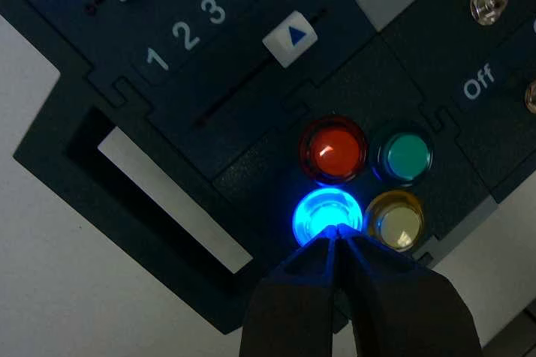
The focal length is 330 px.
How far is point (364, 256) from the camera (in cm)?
10.0
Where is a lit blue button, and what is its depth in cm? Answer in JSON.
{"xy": [326, 212], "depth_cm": 14.2}
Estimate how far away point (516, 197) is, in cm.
27.0
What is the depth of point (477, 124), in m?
0.159
